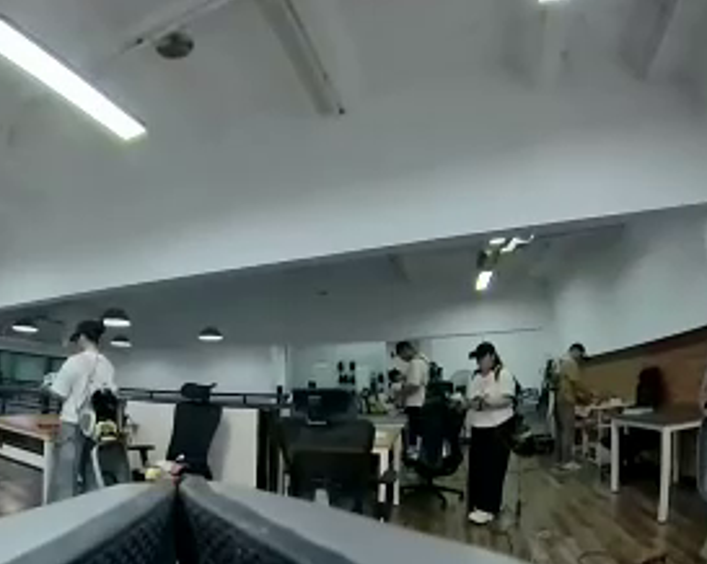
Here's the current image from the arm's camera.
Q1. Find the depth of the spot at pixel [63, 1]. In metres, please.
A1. 1.76 meters

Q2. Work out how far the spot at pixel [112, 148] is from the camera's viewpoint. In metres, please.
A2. 3.28 meters

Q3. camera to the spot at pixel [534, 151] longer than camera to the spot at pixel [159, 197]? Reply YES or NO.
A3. NO

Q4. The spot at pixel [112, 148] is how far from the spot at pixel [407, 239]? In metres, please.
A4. 2.93 meters

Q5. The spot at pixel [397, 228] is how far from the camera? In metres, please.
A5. 2.90 meters

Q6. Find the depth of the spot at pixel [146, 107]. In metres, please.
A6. 2.88 meters

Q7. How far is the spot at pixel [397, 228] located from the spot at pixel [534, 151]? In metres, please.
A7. 1.11 meters

